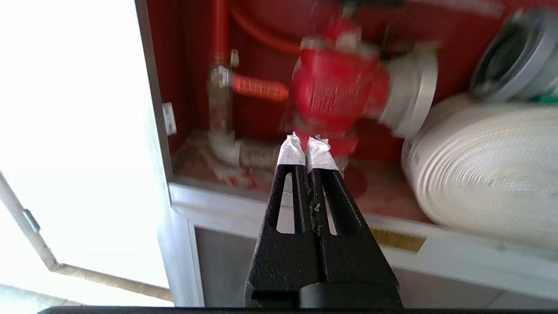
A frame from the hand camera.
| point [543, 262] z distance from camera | 35.6 centimeters |
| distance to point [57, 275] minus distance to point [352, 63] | 77.3 centimeters |
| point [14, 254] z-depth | 103.6 centimeters |
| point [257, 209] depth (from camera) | 39.1 centimeters |
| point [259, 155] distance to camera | 43.6 centimeters |
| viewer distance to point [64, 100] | 61.9 centimeters |
